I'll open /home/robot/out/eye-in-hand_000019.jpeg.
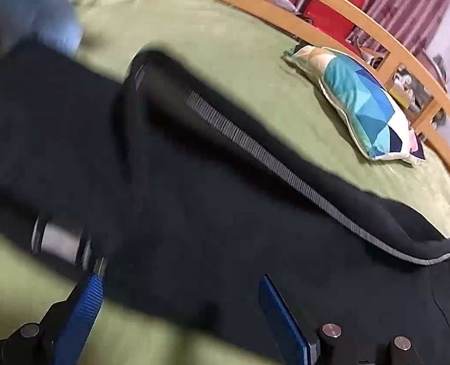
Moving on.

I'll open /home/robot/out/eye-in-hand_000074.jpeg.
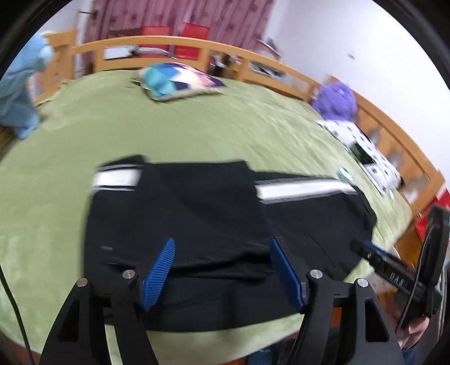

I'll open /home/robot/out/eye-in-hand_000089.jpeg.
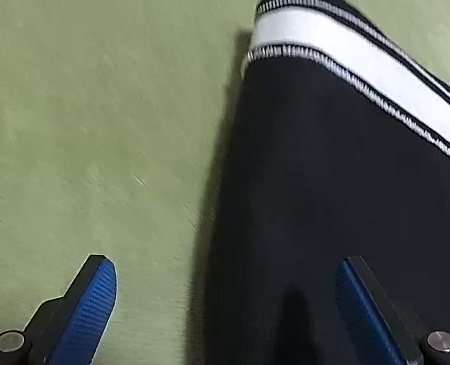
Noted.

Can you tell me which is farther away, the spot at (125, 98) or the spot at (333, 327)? The spot at (125, 98)
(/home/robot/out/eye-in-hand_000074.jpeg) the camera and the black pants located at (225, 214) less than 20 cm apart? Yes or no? No
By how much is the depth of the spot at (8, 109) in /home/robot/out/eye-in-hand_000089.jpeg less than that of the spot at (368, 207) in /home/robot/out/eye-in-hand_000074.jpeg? 20.7 cm
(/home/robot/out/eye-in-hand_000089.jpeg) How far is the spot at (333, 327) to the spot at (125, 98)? About 14.0 cm
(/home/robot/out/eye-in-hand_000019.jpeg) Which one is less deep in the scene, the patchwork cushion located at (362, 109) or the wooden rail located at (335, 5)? The patchwork cushion
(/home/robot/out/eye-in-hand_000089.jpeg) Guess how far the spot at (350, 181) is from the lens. About 17.5 cm
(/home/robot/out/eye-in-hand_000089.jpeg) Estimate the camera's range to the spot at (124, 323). About 14.4 cm
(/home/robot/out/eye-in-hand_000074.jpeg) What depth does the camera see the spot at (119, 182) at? About 26.8 cm
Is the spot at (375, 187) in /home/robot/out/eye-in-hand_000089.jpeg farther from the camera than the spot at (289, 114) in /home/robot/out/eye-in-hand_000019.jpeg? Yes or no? No
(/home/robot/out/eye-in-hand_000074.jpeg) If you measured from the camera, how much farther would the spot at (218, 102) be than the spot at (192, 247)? About 44.0 cm
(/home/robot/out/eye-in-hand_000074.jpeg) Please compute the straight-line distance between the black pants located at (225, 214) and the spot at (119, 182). About 19.5 cm
